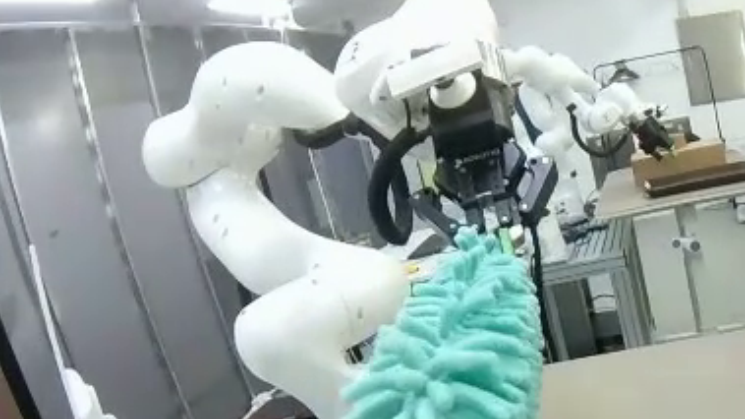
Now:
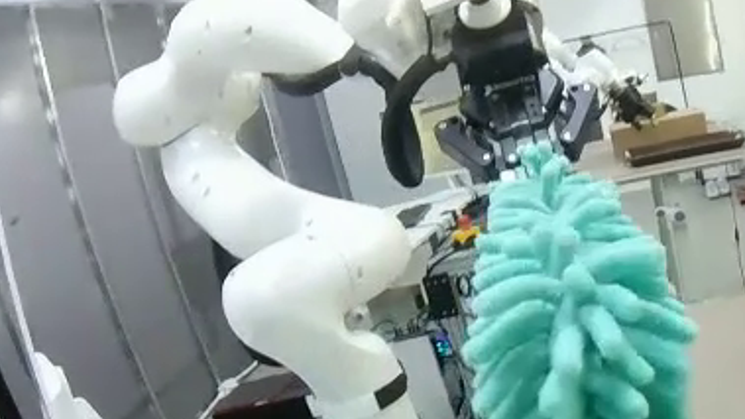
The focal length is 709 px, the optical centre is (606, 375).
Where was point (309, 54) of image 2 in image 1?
[316, 111]
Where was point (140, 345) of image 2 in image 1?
[175, 358]
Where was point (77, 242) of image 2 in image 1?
[115, 257]
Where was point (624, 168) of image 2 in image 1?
[642, 199]
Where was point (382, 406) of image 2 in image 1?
out of view
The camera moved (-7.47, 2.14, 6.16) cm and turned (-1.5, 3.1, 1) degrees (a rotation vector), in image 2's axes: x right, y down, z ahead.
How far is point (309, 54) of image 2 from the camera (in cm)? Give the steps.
Same point in image 1: (316, 111)
Lens distortion: too large to triangulate
Depth by eye: about 66.9 cm
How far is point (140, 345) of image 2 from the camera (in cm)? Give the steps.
Same point in image 1: (175, 358)
Lens distortion: too large to triangulate
Depth by eye: about 351.1 cm
